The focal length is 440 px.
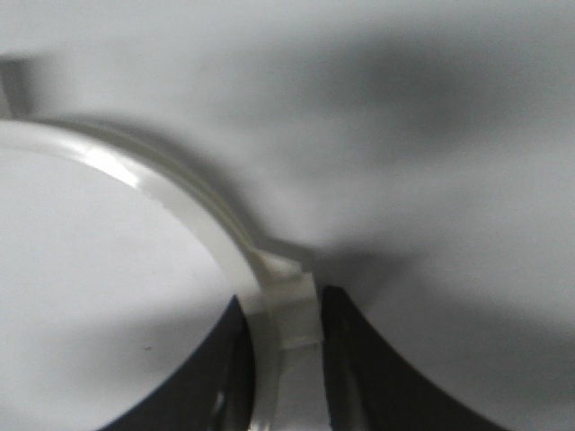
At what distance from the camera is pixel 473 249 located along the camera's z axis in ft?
0.394

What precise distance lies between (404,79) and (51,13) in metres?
0.093

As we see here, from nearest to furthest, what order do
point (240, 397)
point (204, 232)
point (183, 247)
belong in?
point (240, 397) → point (204, 232) → point (183, 247)

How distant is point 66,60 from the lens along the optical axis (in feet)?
0.383

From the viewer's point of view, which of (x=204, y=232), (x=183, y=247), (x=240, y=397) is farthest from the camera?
(x=183, y=247)

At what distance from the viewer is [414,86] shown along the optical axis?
0.372 ft

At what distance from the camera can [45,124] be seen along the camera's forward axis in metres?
0.102

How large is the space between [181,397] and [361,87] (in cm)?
8.3

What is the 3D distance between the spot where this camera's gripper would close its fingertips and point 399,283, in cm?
3.1

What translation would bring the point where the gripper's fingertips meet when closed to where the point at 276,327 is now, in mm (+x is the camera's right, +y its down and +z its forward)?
(-5, -6, -24)

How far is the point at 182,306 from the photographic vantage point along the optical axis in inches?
4.91

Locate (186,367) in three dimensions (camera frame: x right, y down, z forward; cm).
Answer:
(-1.8, 2.9, 7.9)

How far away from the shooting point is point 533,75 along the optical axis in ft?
0.367

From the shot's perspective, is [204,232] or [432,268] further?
[432,268]

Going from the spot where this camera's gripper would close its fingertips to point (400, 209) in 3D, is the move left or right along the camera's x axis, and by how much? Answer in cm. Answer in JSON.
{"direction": "right", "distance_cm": 2.8}

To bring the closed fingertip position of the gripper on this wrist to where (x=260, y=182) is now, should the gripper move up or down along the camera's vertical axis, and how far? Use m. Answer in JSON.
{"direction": "up", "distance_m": 0.038}

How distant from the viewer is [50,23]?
11.6 centimetres

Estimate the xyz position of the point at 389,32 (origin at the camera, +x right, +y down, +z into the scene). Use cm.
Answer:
(2.6, -4.3, 11.1)

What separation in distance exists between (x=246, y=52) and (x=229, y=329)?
0.068 m

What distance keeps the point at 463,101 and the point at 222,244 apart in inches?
2.78

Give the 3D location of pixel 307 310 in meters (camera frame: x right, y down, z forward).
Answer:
(0.005, 0.025, 0.104)

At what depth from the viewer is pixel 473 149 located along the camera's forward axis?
0.116 m

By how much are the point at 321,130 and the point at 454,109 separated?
3.4 cm

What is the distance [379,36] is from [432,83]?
1.8 cm

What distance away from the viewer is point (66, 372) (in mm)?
131

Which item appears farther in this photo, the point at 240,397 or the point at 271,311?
the point at 271,311
